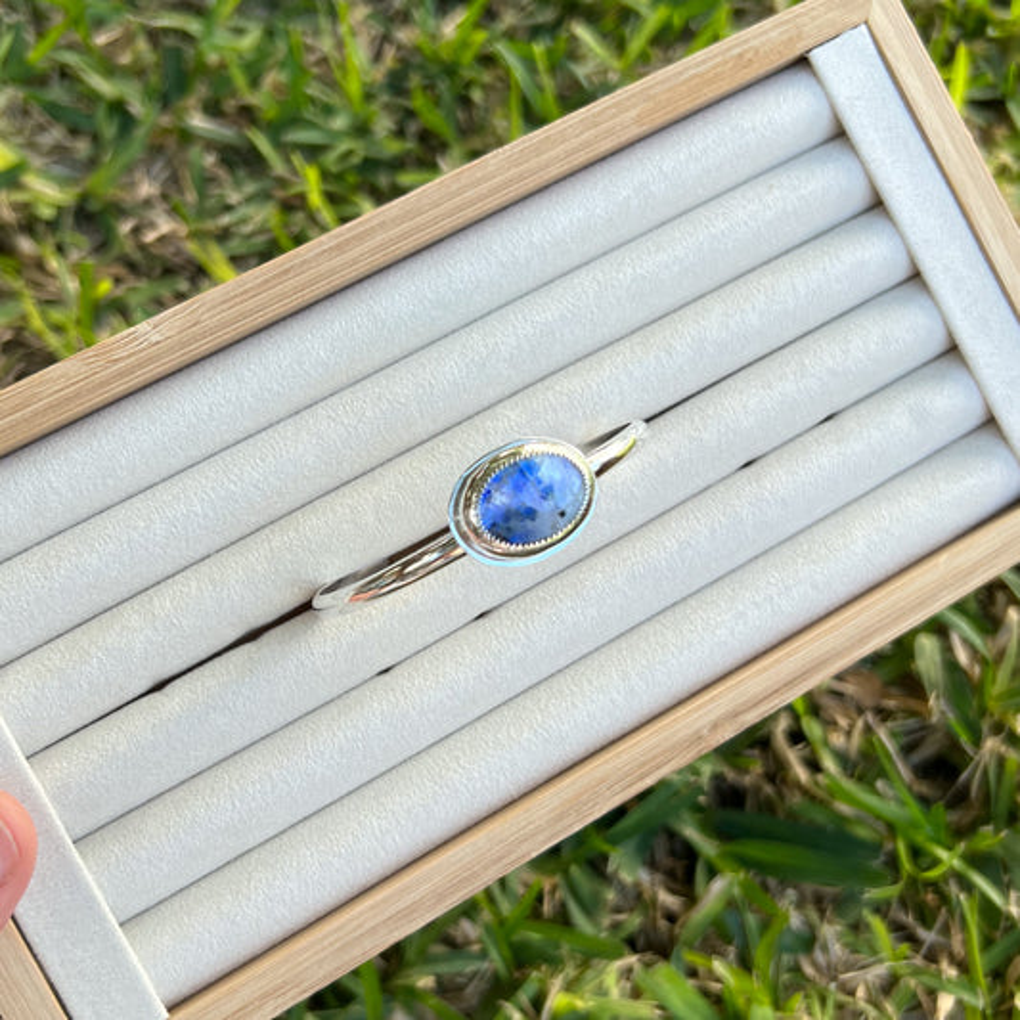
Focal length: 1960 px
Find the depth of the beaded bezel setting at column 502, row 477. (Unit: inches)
12.0 in.
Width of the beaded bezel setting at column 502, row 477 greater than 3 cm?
No.
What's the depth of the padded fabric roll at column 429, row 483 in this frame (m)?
0.325 m.
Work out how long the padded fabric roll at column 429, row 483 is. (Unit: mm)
166 mm.
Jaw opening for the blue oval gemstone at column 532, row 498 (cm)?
1.3 cm.
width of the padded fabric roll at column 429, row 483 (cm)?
1.1 cm.
